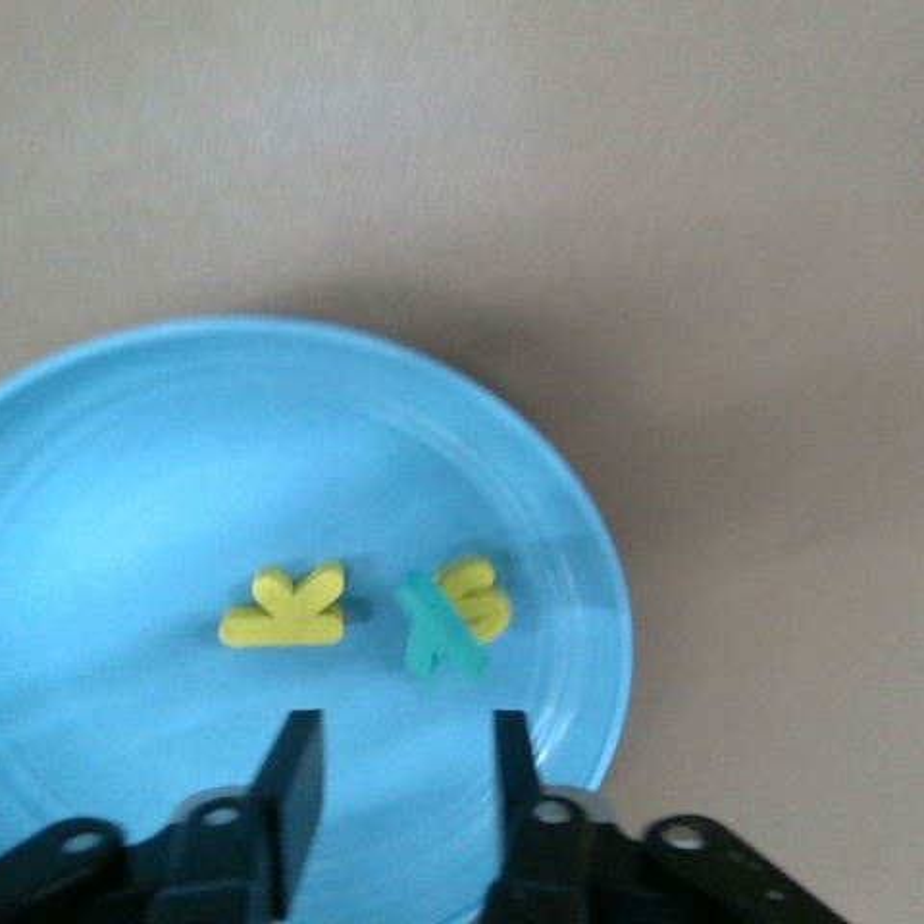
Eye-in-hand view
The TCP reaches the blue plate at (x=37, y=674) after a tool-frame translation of 4 inches to the left, 0 inches up and 1 inch forward.
